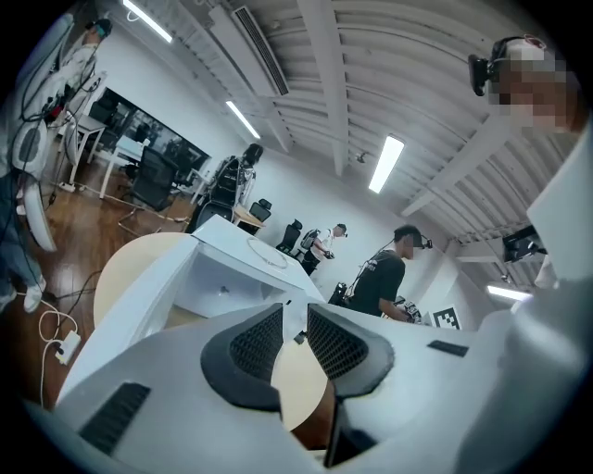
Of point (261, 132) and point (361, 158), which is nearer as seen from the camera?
point (361, 158)

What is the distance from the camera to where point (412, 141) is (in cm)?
134.7

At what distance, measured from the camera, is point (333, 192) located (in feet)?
10.30

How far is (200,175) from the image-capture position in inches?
122.81

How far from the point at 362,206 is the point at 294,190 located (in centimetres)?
169.4

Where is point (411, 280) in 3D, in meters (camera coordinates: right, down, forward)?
(2.478, 0.921, 2.456)

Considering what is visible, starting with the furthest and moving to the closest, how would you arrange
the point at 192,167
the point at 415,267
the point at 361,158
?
the point at 192,167
the point at 415,267
the point at 361,158

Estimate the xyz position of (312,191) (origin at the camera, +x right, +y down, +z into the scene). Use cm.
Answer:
(38.4, -112.3, 328.4)

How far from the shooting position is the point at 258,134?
2922 mm

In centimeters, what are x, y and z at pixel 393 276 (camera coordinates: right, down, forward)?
(59.6, 24.1, 75.1)

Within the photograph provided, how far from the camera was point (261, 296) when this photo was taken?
536 millimetres

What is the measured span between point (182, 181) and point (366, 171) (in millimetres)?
4565

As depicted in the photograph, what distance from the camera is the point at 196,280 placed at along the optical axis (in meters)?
0.44

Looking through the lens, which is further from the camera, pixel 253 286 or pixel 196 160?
pixel 196 160

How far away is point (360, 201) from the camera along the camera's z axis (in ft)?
9.65

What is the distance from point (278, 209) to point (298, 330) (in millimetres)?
3254

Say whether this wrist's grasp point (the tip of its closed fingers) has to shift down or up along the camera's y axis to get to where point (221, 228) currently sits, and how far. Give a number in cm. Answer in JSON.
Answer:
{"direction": "up", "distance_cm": 8.4}

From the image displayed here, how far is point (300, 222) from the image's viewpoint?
3.31m

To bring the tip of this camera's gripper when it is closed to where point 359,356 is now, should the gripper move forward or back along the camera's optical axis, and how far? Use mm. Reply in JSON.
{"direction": "back", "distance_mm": 56}

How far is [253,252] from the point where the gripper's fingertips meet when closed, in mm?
361

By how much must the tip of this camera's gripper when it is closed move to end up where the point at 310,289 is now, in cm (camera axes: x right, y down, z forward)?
(4.2, 13.3, 37.2)

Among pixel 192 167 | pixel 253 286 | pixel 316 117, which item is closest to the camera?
pixel 253 286

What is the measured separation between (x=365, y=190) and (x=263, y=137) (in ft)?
11.60

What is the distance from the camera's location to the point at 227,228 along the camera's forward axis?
18.39 inches

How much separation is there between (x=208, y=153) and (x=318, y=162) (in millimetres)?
3102

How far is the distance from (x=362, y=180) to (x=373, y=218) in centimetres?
93.2

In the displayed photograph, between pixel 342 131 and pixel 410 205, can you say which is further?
pixel 410 205
